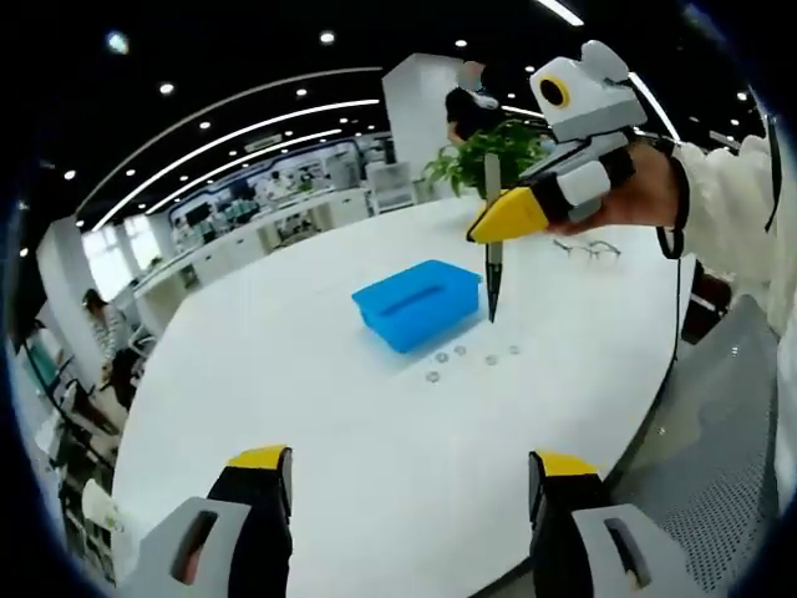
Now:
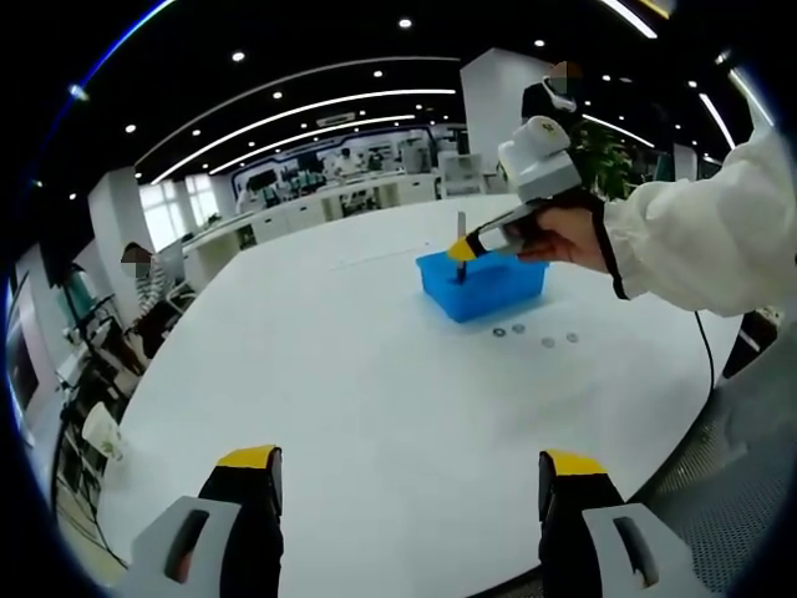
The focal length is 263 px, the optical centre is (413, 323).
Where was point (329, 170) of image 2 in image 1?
[261, 195]
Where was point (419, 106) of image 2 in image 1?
[343, 120]
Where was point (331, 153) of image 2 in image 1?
[262, 178]
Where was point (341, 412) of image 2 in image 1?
[313, 460]
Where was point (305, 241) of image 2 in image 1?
[246, 281]
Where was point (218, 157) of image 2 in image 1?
[153, 195]
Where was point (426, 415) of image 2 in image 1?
[389, 450]
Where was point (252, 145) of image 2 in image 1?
[184, 179]
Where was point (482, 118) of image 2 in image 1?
[406, 125]
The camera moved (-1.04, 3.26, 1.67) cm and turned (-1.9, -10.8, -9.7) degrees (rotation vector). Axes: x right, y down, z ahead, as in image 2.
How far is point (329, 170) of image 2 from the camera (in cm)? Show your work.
In image 1: (261, 195)
Lens distortion: too large to triangulate
Depth ≈ 442.9 cm
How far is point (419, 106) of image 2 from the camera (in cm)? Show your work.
In image 1: (343, 120)
Lens distortion: too large to triangulate
Depth ≈ 414.8 cm
